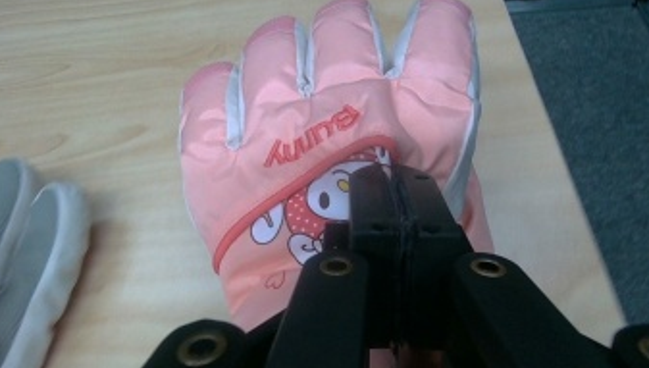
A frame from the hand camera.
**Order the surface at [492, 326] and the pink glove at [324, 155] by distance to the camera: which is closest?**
surface at [492, 326]

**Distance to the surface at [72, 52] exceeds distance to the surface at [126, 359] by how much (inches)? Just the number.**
4.5

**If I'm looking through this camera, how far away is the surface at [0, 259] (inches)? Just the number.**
7.4

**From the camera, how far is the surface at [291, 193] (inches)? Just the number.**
5.1

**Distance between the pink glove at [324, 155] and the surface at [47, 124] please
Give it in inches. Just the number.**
8.7

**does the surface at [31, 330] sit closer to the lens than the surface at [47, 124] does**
Yes

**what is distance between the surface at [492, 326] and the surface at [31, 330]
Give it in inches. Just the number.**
7.4

